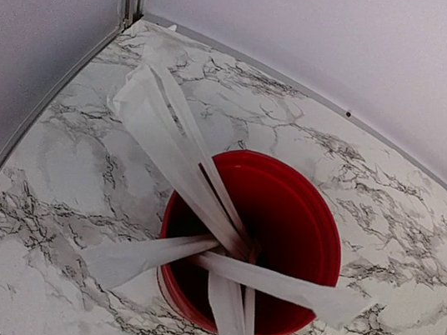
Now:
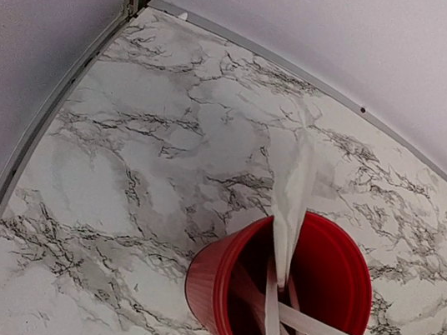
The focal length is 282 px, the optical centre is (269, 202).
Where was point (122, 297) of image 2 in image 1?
[88, 275]
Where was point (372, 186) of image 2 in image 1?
[357, 183]
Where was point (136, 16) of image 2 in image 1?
[129, 27]
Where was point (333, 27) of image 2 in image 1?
[310, 29]
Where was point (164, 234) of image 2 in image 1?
[136, 216]
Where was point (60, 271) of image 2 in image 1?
[32, 245]
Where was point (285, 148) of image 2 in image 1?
[264, 143]
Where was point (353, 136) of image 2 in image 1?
[336, 135]
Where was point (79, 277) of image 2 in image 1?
[49, 252]
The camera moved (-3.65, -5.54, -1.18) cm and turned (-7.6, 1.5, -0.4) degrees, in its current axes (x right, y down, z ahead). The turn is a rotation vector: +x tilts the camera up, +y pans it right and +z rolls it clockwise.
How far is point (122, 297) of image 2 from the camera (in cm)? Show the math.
Match in image 1: (88, 275)
Lens distortion: too large to triangulate
Estimated depth ≈ 24.4 cm
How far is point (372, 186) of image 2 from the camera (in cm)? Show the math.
Match in image 1: (357, 183)
Lens distortion: too large to triangulate
Estimated depth ≈ 41.1 cm
